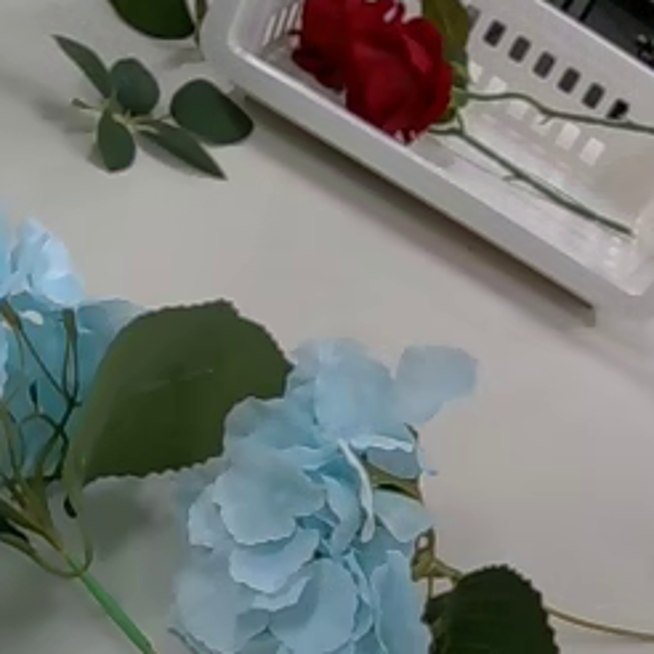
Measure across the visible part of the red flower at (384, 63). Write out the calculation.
Actual span ~ 12.6 cm
Edge pixels: (304, 10), (447, 105)
Span in pixels = sqrt((447 - 304)**2 + (105 - 10)**2) = 172 px
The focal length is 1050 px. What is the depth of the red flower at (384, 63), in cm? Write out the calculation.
Depth = focal length * actual span / span in pixels = 1050 * 12.6 / 172 = 76.9 cm
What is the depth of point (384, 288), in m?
0.636
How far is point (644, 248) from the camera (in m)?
0.822
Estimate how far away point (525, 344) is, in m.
0.671
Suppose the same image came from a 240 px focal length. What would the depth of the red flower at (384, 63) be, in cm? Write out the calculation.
Depth = focal length * actual span / span in pixels = 240 * 12.6 / 172 = 17.6 cm
